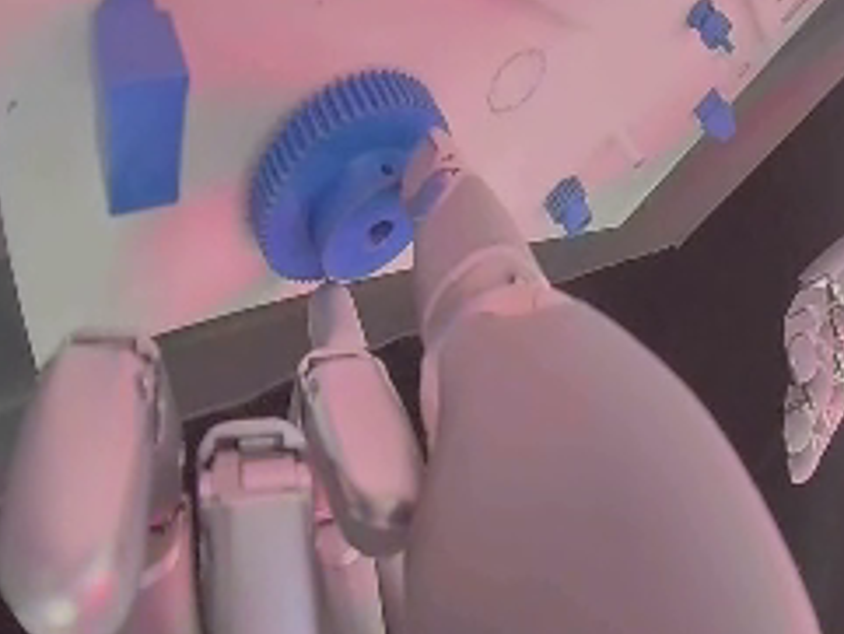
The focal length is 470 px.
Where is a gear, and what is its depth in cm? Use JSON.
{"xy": [351, 173], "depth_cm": 12.1}
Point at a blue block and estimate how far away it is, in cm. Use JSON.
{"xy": [138, 99], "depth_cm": 5.5}
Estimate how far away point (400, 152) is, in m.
0.127
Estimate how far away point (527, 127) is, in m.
0.184
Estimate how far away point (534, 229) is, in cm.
27.9
